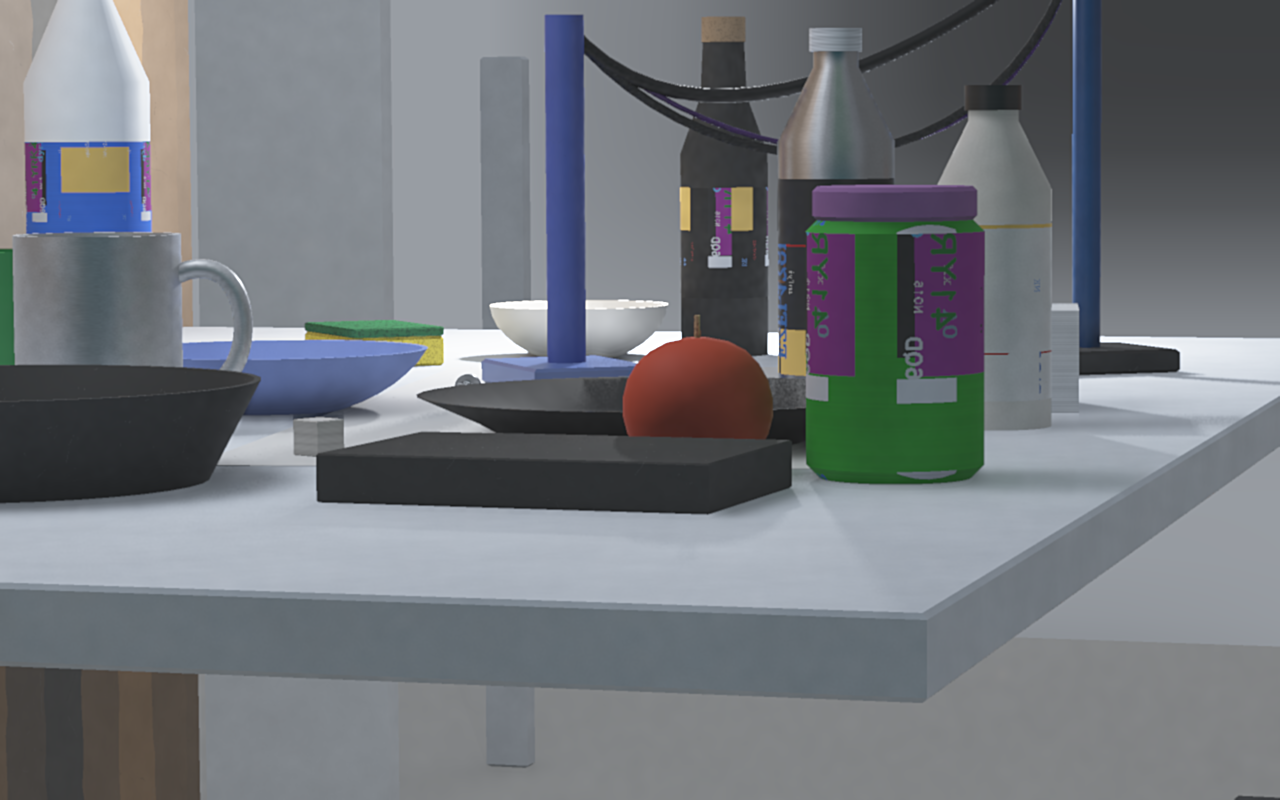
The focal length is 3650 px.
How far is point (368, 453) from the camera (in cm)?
153.9
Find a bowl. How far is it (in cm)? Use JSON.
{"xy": [603, 325], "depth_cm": 244.2}
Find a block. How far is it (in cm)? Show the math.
Position in the image: (317, 435)
Endpoints: (293, 437), (343, 437)
Apparent span = 343 - 293 = 50 px
Real span ≈ 2.4 cm
Depth = focal length × real span / apparent span = 3650 × 2.4 / 50 = 175.2 cm
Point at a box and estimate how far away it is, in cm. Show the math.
Position in the image: (556, 472)
Endpoints: (316, 467), (791, 478)
Apparent span = √((791 - 316)² + (478 - 467)²) = 475 px
Real span ≈ 20.6 cm
Depth = focal length × real span / apparent span = 3650 × 20.6 / 475 = 158.3 cm
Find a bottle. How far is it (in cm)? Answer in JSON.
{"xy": [724, 207], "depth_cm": 247.4}
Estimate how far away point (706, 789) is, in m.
5.113
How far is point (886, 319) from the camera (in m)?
1.589
